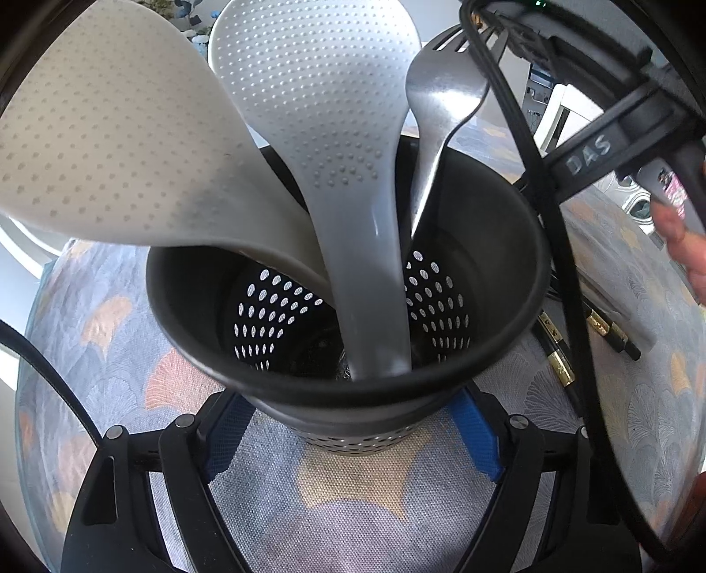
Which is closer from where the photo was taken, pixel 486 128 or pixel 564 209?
pixel 564 209

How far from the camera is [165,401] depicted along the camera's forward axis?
9.8cm

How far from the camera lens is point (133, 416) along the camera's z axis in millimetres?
91

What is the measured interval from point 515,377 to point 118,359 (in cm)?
20.4

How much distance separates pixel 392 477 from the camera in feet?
0.272

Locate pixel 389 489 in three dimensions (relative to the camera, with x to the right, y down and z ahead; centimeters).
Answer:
(1.4, 7.0, 8.0)

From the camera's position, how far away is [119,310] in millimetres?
130

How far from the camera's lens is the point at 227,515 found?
0.070 meters

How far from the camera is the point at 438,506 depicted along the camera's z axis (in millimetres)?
74

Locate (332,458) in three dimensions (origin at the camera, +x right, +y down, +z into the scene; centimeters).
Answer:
(-0.6, 6.0, 8.8)

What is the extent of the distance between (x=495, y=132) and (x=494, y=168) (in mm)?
157

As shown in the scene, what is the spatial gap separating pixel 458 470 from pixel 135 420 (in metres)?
0.143

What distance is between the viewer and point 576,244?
166 millimetres

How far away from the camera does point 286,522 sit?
2.80 inches

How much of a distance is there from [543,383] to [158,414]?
179 mm

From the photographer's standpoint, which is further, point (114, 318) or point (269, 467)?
point (114, 318)
